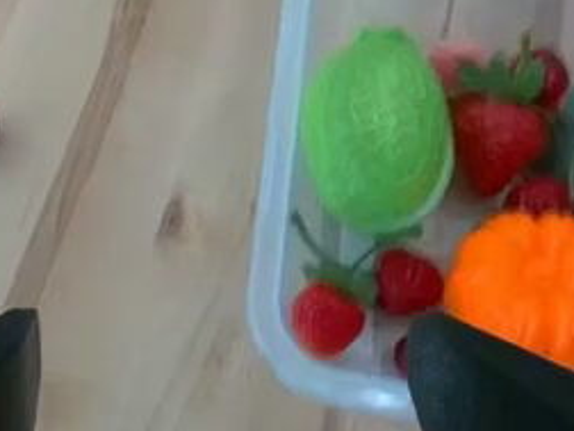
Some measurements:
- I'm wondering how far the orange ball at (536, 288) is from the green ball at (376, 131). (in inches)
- About 2.6 inches
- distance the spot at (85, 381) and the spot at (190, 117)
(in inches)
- About 4.3 inches
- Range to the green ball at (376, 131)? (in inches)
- About 9.3 inches
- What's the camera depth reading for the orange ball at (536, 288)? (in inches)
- About 9.2 inches
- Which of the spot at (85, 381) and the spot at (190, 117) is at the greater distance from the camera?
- The spot at (190, 117)
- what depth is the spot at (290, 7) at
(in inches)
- About 9.1 inches
